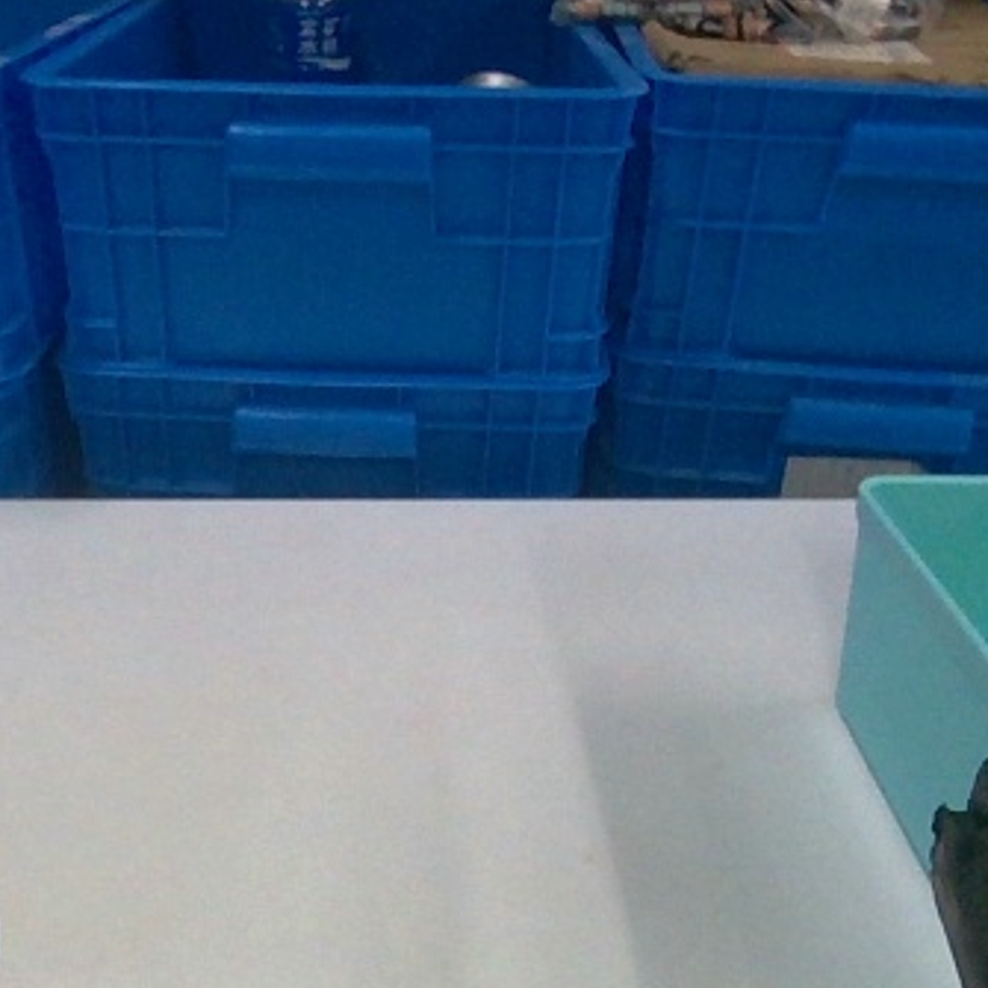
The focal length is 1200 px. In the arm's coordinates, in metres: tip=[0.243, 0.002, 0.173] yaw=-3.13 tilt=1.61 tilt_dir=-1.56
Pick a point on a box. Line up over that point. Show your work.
Box: at (918, 641)
Spot straight below the gripper: below the image
Gap right in the image: about 0.181 m
Gap up in the image: about 0.263 m
Image right, in the arm's axes = (cos(yaw), sin(yaw)) = (cos(-3.13), sin(-3.13)) = (-1.000, -0.012)
Image up, in the arm's axes = (-sin(yaw), cos(yaw)) = (0.012, -1.000)
Move = gap right * image right + gap up * image up = 0.181 * (-1.000, -0.012) + 0.263 * (0.012, -1.000) = (-0.178, -0.265) m
Target = tip + move = (0.243, 0.002) + (-0.178, -0.265) = (0.065, -0.263) m
Distance to move = sqrt((-0.178)^2 + (-0.265)^2) = 0.319 m
Lined up before moving (within 0.02 m)? 0.319 >= 0.02, so no
